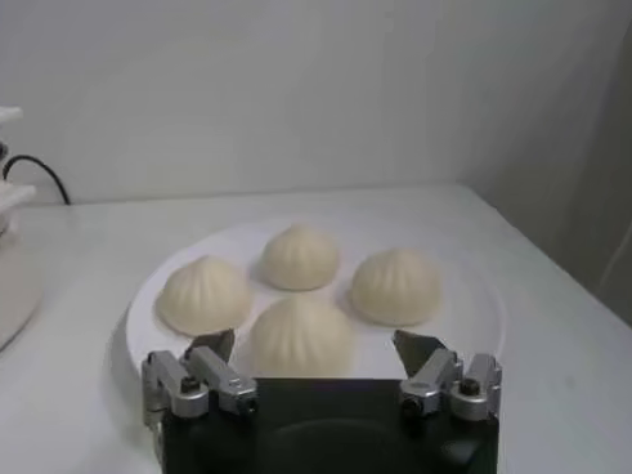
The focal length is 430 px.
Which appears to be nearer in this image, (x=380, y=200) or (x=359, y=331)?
(x=359, y=331)

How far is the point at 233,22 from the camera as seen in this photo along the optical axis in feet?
1.863

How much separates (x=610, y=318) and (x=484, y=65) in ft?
1.313

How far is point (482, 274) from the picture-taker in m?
0.388

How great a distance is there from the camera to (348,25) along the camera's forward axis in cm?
58.4

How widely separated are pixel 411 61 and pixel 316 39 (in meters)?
0.139

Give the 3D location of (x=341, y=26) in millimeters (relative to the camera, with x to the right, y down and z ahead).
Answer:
(34, -286, 584)

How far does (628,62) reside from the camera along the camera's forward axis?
0.650 meters

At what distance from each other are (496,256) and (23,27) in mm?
668

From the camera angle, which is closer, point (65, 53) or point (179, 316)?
point (179, 316)

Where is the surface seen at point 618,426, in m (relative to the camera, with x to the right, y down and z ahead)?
(0.198, 0.125, 0.286)

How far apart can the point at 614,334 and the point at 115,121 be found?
25.57 inches

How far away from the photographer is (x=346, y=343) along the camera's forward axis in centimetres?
29.3

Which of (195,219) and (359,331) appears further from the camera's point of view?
(195,219)

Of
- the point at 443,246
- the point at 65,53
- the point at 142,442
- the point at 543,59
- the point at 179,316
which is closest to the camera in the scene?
the point at 142,442

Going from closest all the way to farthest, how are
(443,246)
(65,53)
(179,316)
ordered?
(179,316), (443,246), (65,53)

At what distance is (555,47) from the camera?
62.7cm

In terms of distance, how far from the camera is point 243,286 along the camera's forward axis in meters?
0.363

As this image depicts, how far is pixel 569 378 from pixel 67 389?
37.2 cm

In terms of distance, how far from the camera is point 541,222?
2.506 ft

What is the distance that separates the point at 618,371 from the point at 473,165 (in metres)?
0.429

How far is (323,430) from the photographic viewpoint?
0.437 ft

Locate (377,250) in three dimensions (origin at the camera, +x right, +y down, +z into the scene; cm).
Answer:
(6.6, 1.5, 46.9)
